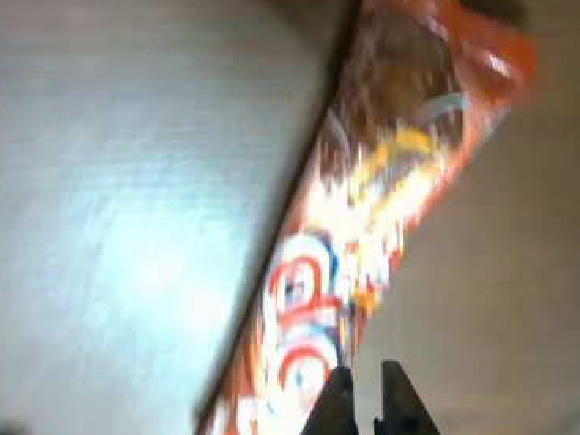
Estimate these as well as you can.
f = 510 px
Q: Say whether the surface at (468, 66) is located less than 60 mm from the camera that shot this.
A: No.
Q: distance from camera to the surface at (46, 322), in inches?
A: 6.6 in.
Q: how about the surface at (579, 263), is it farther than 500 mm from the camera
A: No.
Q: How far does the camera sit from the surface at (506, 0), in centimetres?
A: 13.7 cm.
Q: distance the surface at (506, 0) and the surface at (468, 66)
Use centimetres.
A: 2.6 cm.
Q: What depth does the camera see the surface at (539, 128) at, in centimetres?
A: 15.6 cm.
